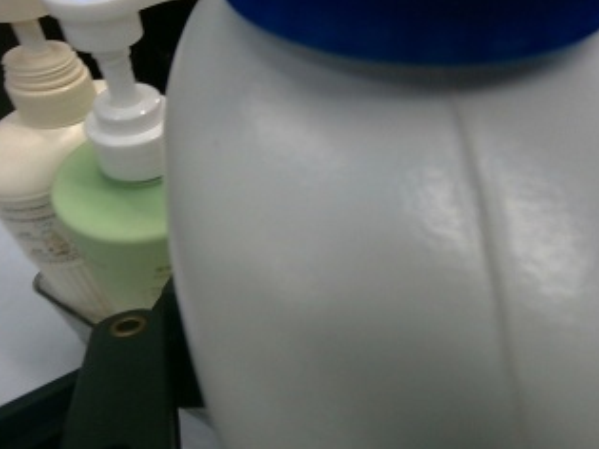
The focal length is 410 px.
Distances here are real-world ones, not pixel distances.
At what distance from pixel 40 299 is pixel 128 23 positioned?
0.960ft

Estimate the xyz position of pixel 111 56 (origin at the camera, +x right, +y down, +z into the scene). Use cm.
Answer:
(-6.4, -5.8, 14.3)

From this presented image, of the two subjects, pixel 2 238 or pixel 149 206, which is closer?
pixel 149 206

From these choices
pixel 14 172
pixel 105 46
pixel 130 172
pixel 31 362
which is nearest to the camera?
pixel 105 46

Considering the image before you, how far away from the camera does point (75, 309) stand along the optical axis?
25.9 cm

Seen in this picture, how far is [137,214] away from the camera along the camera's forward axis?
0.160 meters

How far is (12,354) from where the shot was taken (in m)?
0.316

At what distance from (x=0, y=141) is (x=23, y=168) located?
19 millimetres

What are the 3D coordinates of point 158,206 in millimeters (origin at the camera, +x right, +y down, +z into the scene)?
(-54, -7, 161)

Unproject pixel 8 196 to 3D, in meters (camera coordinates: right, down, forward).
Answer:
(-0.130, -0.012, 0.188)

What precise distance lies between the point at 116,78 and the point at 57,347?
0.256m

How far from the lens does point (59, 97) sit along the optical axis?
0.608ft

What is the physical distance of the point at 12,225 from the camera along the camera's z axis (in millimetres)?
201

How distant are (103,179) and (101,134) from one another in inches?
0.82

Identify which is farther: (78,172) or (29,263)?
(29,263)

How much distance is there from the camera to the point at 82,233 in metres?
0.160

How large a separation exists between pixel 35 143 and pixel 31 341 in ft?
0.672

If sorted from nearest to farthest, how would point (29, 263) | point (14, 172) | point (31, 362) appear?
point (14, 172)
point (31, 362)
point (29, 263)

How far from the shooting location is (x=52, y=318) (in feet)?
1.102

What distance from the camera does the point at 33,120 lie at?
189 mm

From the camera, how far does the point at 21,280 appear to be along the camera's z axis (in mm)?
360

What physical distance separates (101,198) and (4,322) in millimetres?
247
